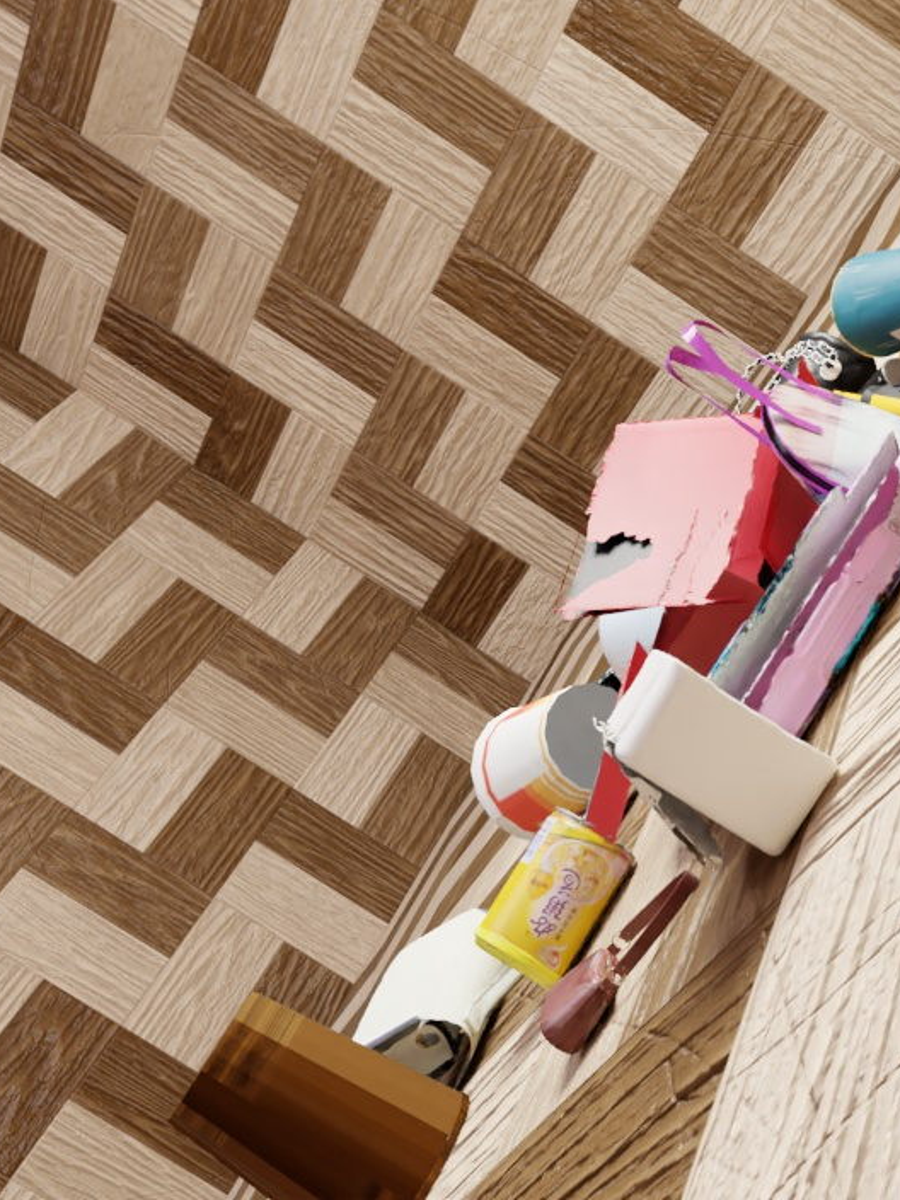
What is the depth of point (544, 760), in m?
1.280
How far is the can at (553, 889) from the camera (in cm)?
104.3
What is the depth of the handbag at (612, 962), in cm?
85.6
